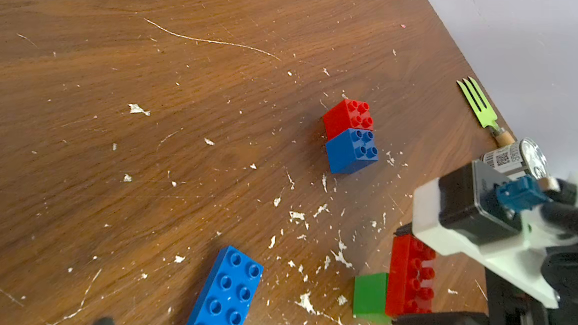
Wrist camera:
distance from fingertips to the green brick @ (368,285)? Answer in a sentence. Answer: Distance from the claw tips to the green brick @ (368,285) is estimated at 23.4 centimetres.
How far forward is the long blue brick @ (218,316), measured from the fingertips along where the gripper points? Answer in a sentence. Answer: To be level with the long blue brick @ (218,316), the gripper must still advance 8.5 centimetres.
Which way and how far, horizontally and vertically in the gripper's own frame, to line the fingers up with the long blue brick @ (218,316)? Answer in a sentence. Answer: The sideways and vertical offset from the gripper's axis to the long blue brick @ (218,316) is 4.1 centimetres left and 11.6 centimetres down.
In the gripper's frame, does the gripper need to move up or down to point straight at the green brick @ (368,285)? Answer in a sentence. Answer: To aim directly at the green brick @ (368,285), the end effector must shift, in its own frame, down.
